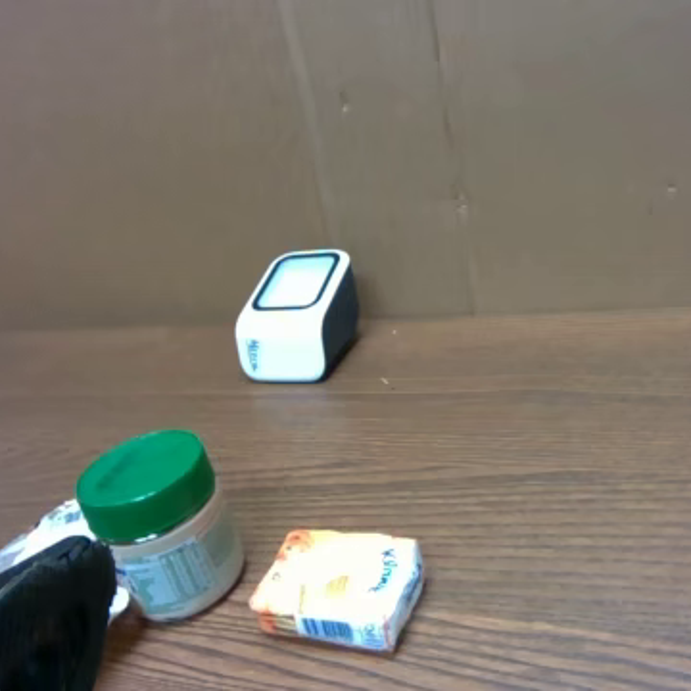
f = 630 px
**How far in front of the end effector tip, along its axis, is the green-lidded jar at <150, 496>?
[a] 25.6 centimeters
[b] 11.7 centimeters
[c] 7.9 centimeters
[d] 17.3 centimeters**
d

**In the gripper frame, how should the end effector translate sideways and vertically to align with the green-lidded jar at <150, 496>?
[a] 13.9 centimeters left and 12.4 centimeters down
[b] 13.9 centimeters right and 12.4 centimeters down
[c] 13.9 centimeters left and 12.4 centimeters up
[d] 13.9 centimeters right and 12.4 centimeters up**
a

